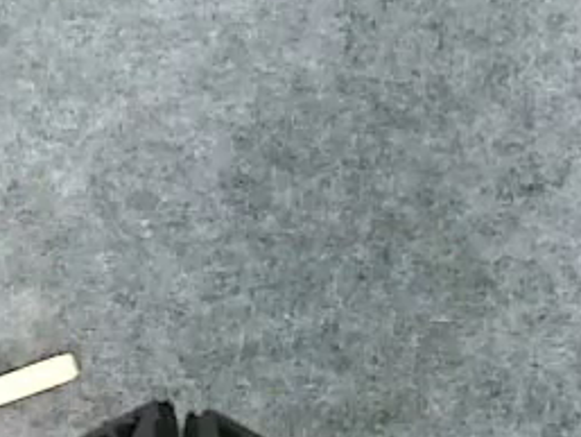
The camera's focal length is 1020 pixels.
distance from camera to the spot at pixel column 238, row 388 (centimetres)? It's 19.6 cm away.
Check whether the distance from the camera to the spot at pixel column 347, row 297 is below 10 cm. no
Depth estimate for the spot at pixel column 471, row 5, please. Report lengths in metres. 0.208 m, roughly.
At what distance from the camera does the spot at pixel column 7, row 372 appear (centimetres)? Its depth is about 19.7 cm.
